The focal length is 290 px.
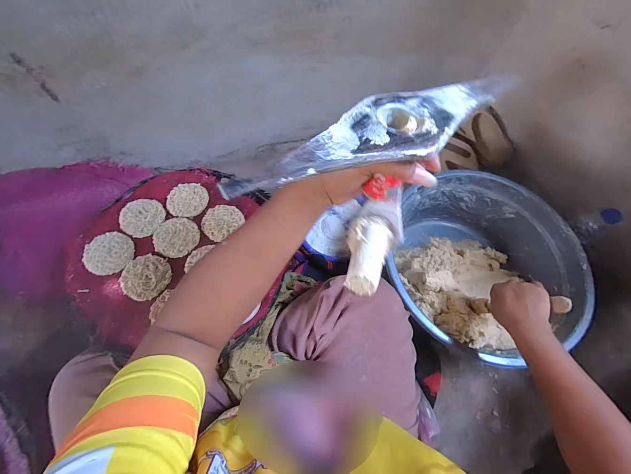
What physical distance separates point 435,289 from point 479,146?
56.9 centimetres

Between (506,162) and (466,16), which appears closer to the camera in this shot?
(466,16)

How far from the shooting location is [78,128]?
0.621 m

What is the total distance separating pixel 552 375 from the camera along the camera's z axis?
376 millimetres

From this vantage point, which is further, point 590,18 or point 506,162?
point 506,162

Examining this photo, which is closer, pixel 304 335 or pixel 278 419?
pixel 278 419

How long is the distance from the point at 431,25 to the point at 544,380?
76.5 centimetres

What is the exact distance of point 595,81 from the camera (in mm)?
643

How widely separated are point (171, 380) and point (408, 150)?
261 mm

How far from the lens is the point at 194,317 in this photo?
0.273m

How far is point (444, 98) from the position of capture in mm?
239

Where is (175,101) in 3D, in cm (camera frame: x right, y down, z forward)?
(-32.4, -31.3, 66.5)

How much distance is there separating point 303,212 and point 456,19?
0.734 meters

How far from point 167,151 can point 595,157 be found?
3.515 ft

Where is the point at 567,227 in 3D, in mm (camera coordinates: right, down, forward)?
(543, -20, 620)

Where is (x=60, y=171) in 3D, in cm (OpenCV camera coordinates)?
(-61.4, -15.8, 69.4)

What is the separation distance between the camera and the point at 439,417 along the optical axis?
0.615 meters

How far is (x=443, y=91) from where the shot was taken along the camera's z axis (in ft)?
0.808

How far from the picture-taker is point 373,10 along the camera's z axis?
623mm

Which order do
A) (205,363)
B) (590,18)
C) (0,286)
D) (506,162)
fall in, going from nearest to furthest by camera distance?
1. (205,363)
2. (590,18)
3. (0,286)
4. (506,162)

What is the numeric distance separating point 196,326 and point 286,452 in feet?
0.473

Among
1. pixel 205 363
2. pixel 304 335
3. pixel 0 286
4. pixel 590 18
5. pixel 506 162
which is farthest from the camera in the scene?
pixel 506 162

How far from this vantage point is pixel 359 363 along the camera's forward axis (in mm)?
460
